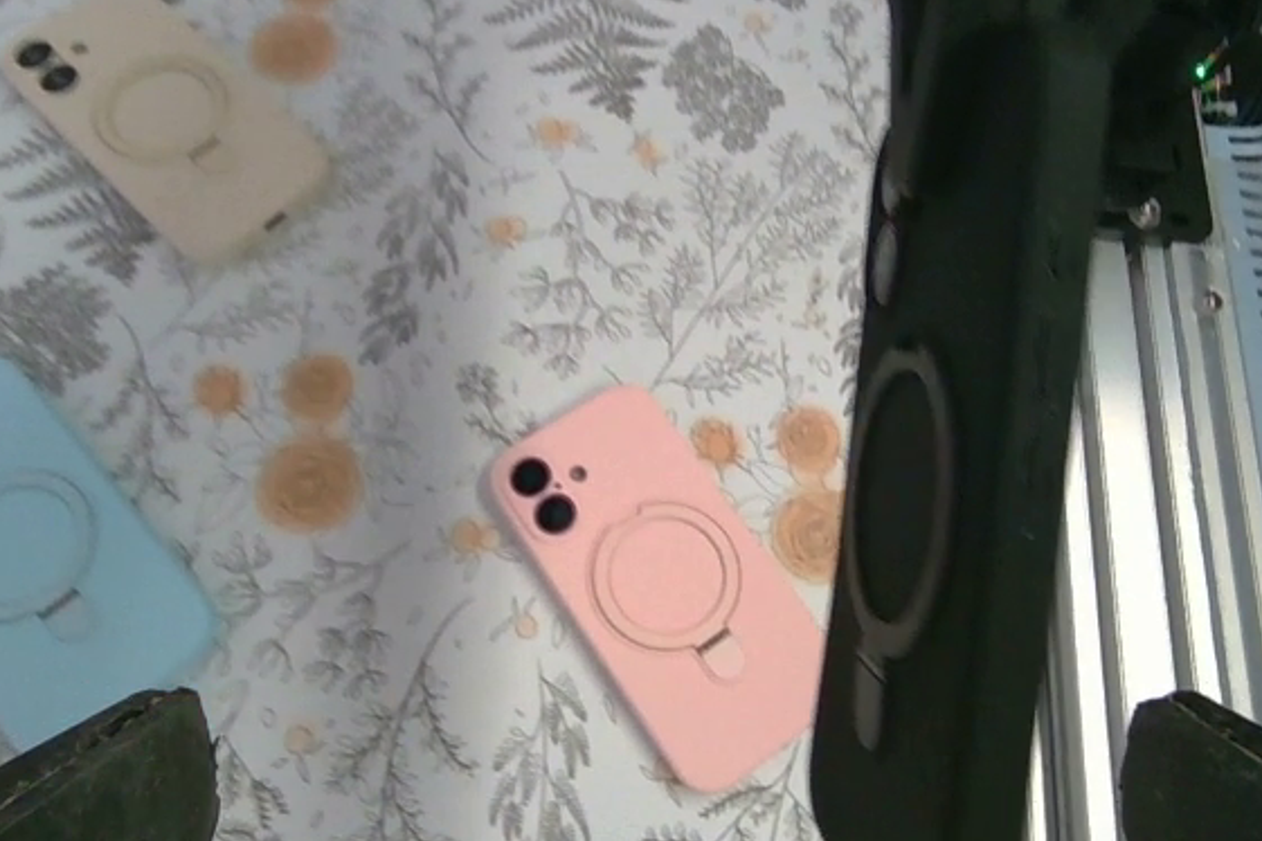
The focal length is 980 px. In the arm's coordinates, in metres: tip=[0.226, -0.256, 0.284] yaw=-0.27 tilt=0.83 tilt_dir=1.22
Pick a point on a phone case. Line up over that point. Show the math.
Phone case: pixel (55, 597)
Spot straight below the gripper: (608, 784)
Gap right in the image ~ -0.200 m
Gap up in the image ~ 0.062 m
Image right, in the arm's axes = (cos(yaw), sin(yaw)) = (cos(-0.27), sin(-0.27)) = (0.964, -0.267)
Image up, in the arm's axes = (-sin(yaw), cos(yaw)) = (0.267, 0.964)
Move = gap right * image right + gap up * image up = -0.200 * (0.964, -0.267) + 0.062 * (0.267, 0.964) = (-0.176, 0.113) m
New position = tip + move = (0.226, -0.256) + (-0.176, 0.113) = (0.050, -0.143) m
Length of the move = sqrt((-0.176)**2 + 0.113**2) = 0.209 m
Lined up before the move (within 0.02 m)? 0.209 >= 0.02, so no
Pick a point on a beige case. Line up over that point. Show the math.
Beige case: pixel (181, 127)
Spot straight below the gripper: (608, 784)
Gap right in the image ~ -0.191 m
Gap up in the image ~ 0.268 m
Image right, in the arm's axes = (cos(yaw), sin(yaw)) = (cos(-0.27), sin(-0.27)) = (0.964, -0.267)
Image up, in the arm's axes = (-sin(yaw), cos(yaw)) = (0.267, 0.964)
Move = gap right * image right + gap up * image up = -0.191 * (0.964, -0.267) + 0.268 * (0.267, 0.964) = (-0.113, 0.309) m
New position = tip + move = (0.226, -0.256) + (-0.113, 0.309) = (0.113, 0.053) m
Length of the move = sqrt((-0.113)**2 + 0.309**2) = 0.329 m
Lined up before the move (within 0.02 m)? 0.329 >= 0.02, so no
